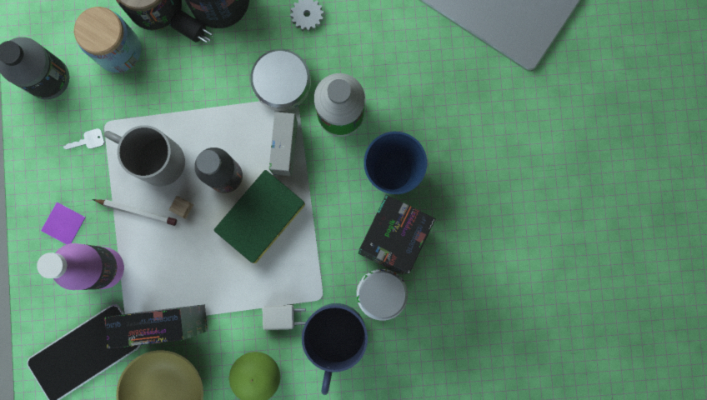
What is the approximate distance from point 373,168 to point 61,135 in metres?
0.456

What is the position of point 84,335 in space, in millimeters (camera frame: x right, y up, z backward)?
(-380, -192, -1289)

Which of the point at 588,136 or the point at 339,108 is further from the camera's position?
the point at 588,136

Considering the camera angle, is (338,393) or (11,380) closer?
(338,393)

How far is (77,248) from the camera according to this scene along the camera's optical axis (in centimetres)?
115.1

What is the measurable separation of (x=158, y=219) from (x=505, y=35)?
56.6cm

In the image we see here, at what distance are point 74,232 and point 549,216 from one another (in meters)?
0.682

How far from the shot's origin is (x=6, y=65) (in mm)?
1199

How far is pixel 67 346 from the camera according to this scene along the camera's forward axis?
1288 mm

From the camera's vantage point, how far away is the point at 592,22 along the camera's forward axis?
1.338 meters

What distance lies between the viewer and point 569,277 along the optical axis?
4.282ft

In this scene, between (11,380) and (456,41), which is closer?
(456,41)

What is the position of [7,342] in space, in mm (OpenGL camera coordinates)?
(-761, -314, -2003)

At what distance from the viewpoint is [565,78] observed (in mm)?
1330

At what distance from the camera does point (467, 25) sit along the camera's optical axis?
132.5 cm

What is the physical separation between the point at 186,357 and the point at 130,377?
8.1 cm

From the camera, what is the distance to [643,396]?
4.235 ft
